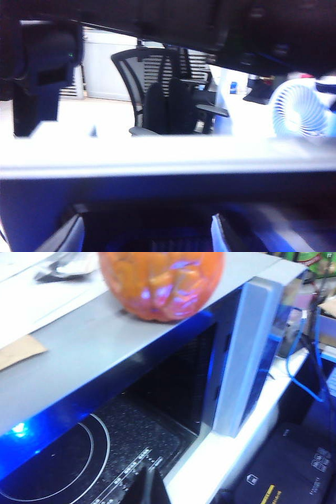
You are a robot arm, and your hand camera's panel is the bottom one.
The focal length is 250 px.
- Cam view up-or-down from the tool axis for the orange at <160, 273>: Up
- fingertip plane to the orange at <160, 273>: 0.072 meters
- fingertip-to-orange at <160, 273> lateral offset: Right by 0.001 meters
